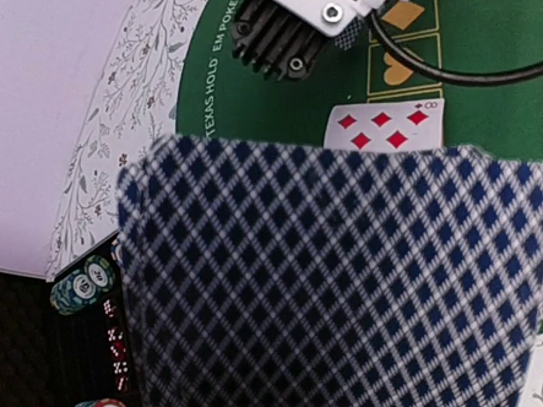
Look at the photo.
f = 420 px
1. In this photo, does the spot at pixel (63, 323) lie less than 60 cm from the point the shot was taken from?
yep
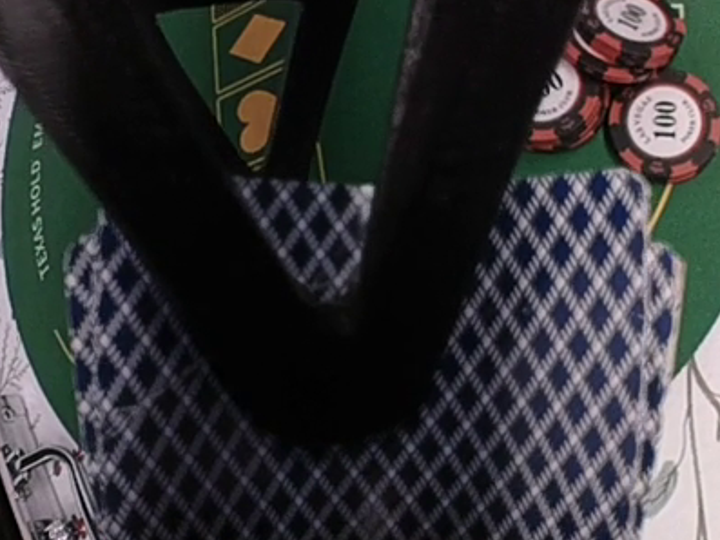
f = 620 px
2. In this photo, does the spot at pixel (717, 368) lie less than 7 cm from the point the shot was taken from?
nope
